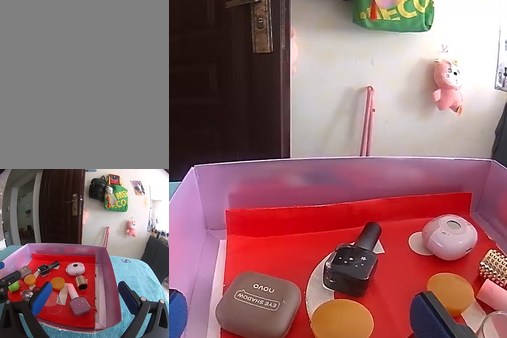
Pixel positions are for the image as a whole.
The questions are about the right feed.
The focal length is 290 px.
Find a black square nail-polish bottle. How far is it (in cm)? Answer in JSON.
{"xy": [352, 267], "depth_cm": 19.7}
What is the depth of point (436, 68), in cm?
101.4
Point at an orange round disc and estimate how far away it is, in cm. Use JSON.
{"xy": [341, 326], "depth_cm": 15.9}
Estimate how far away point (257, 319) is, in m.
0.16
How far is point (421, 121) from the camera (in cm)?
116.9
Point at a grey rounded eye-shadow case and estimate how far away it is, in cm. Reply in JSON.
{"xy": [258, 307], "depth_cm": 17.0}
